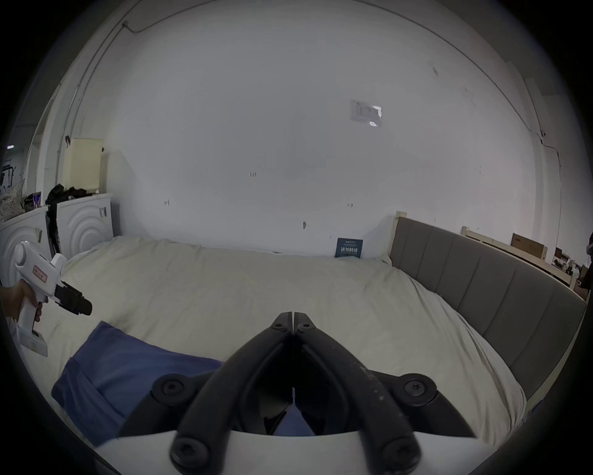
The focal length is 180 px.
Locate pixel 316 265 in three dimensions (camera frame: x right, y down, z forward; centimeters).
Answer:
(10.5, 14.5, 90.6)

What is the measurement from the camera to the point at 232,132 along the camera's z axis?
926 millimetres

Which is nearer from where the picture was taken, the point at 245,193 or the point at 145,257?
the point at 145,257

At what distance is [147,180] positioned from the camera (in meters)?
0.967

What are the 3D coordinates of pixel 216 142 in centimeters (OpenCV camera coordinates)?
(-50.7, -60.6, 93.8)

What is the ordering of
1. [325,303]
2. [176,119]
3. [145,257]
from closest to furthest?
[325,303], [145,257], [176,119]

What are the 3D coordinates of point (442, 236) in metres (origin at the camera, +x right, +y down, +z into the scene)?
(0.636, -0.009, 0.593)

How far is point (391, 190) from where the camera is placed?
1.034 meters

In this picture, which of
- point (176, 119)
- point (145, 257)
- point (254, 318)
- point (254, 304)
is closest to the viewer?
point (254, 318)

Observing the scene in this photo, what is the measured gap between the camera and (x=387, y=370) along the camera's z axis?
0.304m

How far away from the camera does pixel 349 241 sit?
111.3 cm

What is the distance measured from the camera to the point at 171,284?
552mm

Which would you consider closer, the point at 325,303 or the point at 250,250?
the point at 325,303

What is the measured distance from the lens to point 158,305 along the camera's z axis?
0.423 meters

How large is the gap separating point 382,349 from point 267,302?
0.387 m

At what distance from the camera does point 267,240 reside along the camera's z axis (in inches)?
43.26

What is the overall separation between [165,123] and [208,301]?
1.302 metres

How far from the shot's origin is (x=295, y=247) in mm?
1114

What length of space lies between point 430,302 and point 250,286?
0.705 metres

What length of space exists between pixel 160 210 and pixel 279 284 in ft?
3.499

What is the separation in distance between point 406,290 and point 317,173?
0.797 meters

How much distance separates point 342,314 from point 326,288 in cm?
16.8
